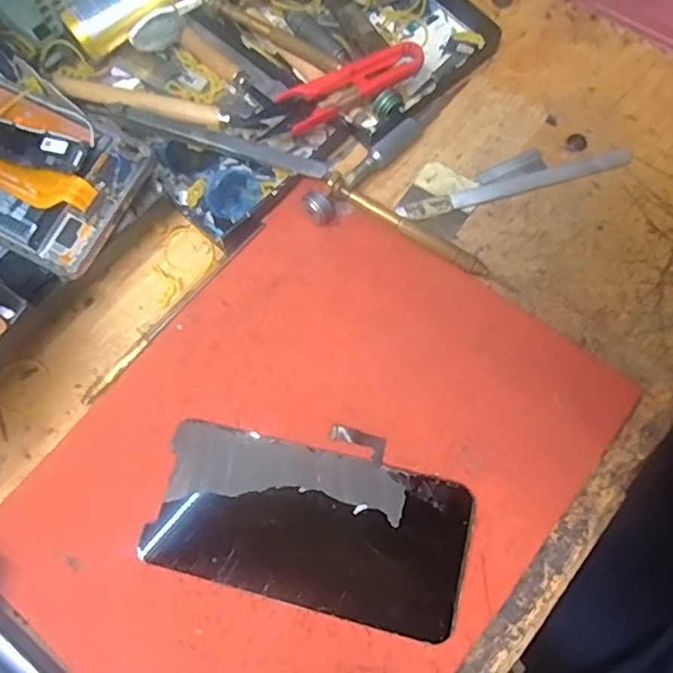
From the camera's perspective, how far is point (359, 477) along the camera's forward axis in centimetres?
27.2

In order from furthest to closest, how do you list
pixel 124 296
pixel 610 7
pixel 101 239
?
pixel 610 7, pixel 124 296, pixel 101 239

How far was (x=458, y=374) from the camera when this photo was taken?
285 millimetres

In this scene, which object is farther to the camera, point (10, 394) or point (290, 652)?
point (10, 394)

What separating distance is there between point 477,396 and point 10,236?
0.234 metres

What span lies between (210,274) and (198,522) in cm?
12.8

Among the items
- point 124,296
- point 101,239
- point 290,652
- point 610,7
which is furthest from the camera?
point 610,7

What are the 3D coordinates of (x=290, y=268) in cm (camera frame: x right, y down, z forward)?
(-2.4, -3.6, 30.9)

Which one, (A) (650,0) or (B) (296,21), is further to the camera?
(A) (650,0)

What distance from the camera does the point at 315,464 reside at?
27.6 centimetres

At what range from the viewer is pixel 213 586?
0.862 feet

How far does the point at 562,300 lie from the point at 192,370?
190 millimetres

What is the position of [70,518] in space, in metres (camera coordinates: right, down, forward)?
(-0.124, 0.085, 0.276)

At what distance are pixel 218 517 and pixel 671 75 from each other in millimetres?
340

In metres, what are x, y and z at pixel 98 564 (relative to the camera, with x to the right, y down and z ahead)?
(-0.108, 0.104, 0.269)

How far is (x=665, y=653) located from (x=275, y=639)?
11.54 inches

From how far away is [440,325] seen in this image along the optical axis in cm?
29.3

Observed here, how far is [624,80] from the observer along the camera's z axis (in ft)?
1.100

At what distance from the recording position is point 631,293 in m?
0.298

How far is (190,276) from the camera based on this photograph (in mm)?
318

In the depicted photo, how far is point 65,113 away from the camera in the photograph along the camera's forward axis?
295 millimetres

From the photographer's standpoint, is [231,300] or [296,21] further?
[296,21]

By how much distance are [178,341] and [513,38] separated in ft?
0.863
